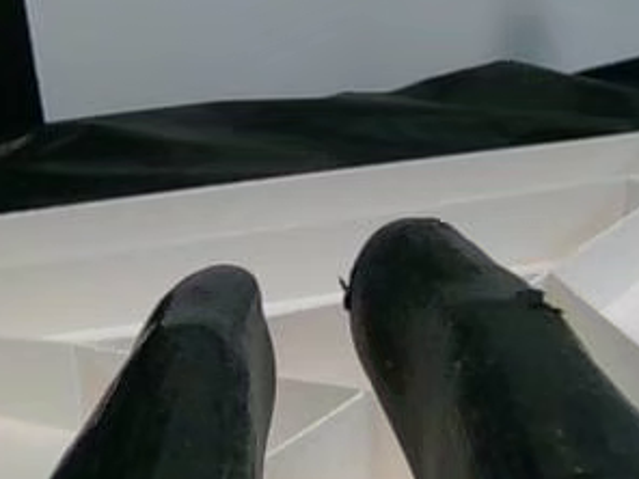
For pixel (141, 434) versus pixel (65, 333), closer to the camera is pixel (141, 434).
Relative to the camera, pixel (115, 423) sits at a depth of seven centimetres.
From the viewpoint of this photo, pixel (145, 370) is seven centimetres away.
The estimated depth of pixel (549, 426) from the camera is six centimetres.
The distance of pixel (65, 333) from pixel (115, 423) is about twenty-six centimetres.
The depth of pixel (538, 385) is seven centimetres.
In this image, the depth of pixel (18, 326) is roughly thirty-one centimetres.
